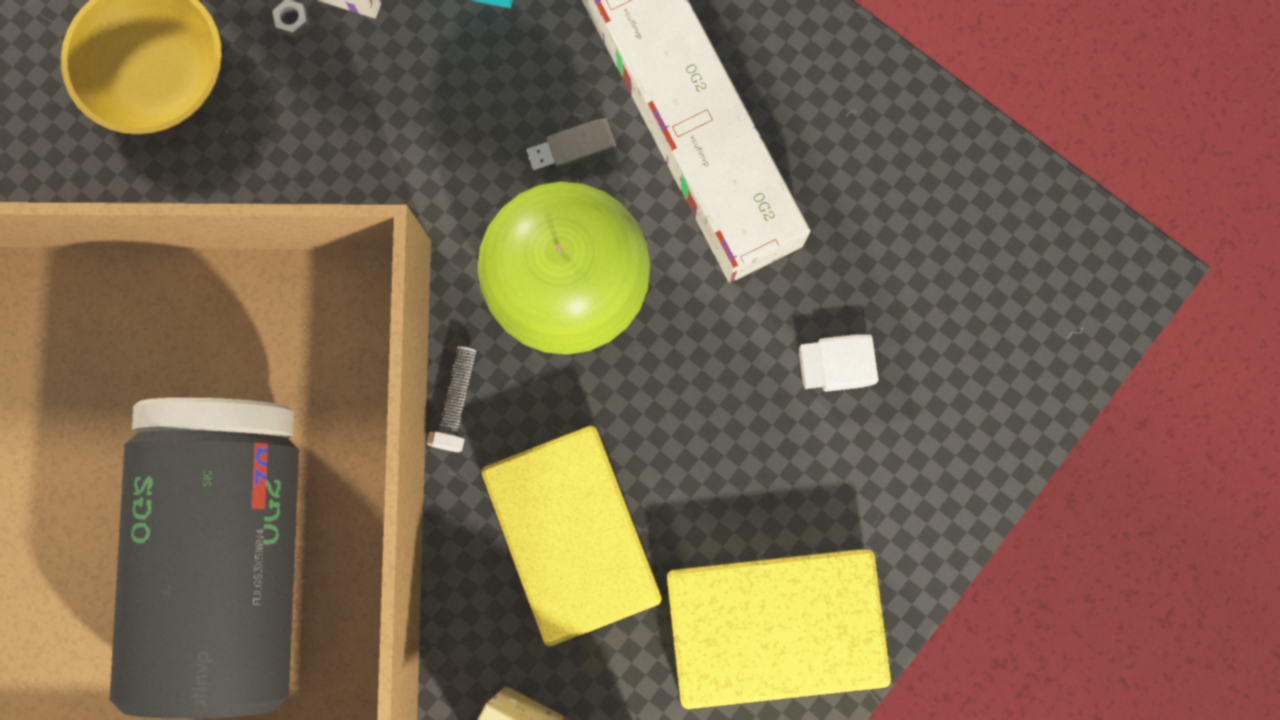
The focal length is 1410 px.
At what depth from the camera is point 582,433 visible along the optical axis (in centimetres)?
69.2

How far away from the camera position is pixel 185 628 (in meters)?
0.63

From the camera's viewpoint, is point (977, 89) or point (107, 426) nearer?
point (107, 426)

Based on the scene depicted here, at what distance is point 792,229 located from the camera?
0.70 m

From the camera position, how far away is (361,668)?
70.2cm

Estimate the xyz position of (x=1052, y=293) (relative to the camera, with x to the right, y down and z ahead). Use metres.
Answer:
(0.213, -0.034, 0.729)

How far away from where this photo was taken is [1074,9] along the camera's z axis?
1531 mm

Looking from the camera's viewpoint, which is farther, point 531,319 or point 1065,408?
point 1065,408

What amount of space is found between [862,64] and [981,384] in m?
0.18

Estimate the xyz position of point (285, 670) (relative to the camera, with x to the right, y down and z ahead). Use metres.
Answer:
(-0.166, 0.145, 0.659)

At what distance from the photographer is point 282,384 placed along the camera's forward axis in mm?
722

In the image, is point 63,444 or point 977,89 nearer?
point 63,444

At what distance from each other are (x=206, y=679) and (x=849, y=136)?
41.5cm

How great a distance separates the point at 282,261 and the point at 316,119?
0.257 feet

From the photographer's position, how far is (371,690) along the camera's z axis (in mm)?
700

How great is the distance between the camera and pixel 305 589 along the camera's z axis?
0.71 metres

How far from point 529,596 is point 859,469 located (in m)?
0.18
